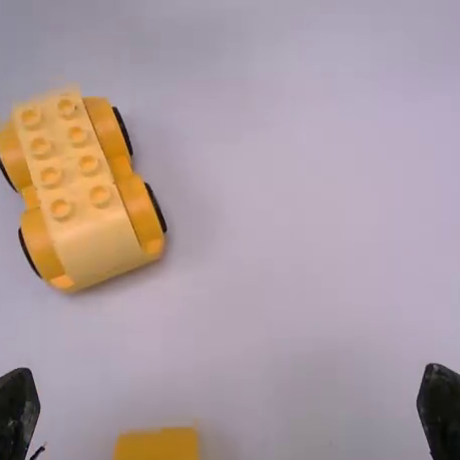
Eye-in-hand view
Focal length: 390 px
To land the fingertips on the black wheel at 117,114, translate the gripper 5.4 cm left, 4.7 cm up and 12.9 cm forward.
